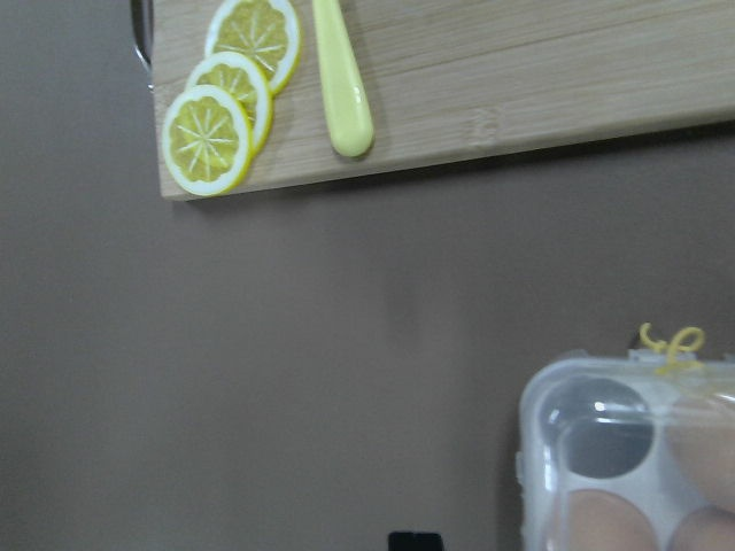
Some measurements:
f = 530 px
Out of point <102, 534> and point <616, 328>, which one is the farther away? Point <102, 534>
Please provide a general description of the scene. A wooden board lies at the top of a plain grey-brown surface, bearing three overlapping lemon slices and a pale yellow-green handle. At the lower right, a clear plastic container holds rounded, brownish objects that resemble eggs, and a curly yellow strand lies at its upper edge. A small black object is partly visible at the bottom edge of the image.
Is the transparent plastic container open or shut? It appears shut
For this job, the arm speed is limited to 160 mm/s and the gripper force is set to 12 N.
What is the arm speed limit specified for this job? The arm speed limit is 160 mm/s.
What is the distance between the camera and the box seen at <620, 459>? 19.5 cm
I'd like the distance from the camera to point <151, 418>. 33.6 cm
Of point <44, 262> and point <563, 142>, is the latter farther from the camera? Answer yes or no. No
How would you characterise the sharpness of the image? Slightly soft and grainy
